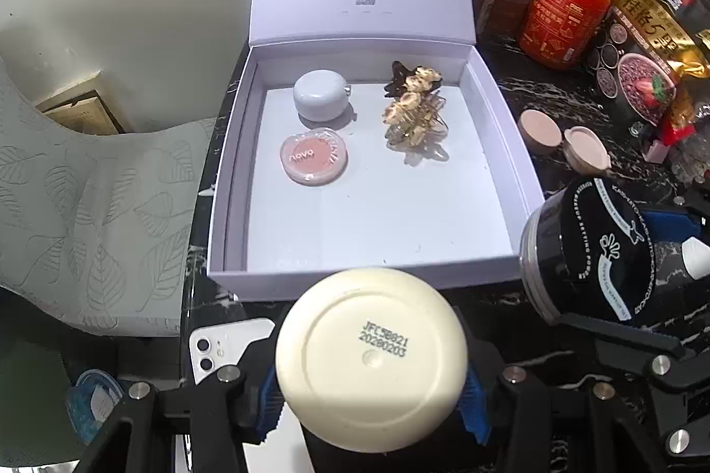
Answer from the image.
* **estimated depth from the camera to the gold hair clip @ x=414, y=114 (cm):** 25
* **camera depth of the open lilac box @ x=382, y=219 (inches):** 10
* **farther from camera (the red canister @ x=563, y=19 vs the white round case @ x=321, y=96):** red canister
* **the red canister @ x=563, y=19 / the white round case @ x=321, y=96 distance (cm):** 33
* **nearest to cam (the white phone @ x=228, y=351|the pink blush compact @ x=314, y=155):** white phone
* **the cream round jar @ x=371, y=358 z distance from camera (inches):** 3
